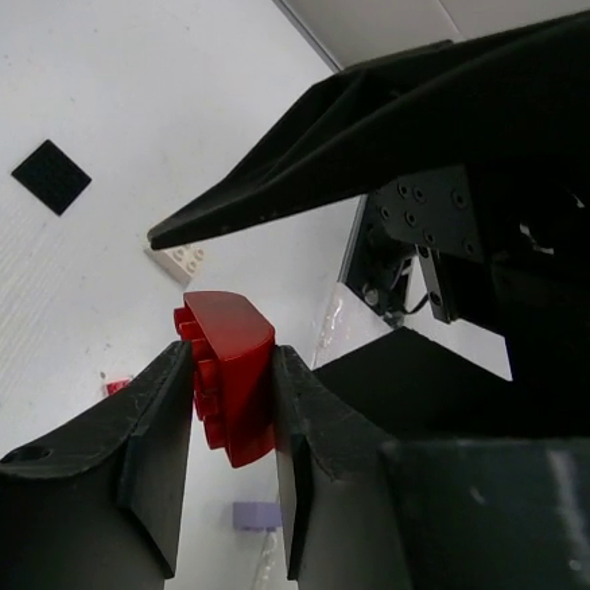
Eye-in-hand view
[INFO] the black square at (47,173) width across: 1.8 in.
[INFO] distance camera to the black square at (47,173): 16.7 in.
